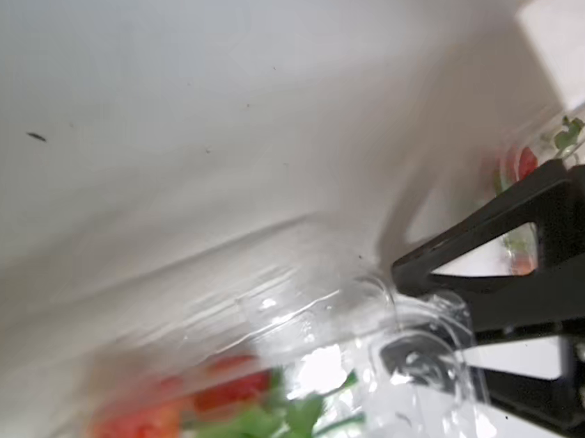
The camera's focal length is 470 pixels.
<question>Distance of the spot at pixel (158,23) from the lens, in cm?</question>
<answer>Roughly 15.3 cm from the viewpoint.</answer>
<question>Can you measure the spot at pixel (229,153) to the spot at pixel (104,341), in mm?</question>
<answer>It comes to 62 mm.</answer>
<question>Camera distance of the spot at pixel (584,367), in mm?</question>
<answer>The spot at pixel (584,367) sits about 131 mm away.</answer>
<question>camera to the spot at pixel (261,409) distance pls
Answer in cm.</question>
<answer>Estimated at 16.7 cm.</answer>
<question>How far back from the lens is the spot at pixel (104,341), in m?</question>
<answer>It's roughly 0.150 m from the lens.</answer>
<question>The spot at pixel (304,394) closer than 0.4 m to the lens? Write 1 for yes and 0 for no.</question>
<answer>1</answer>
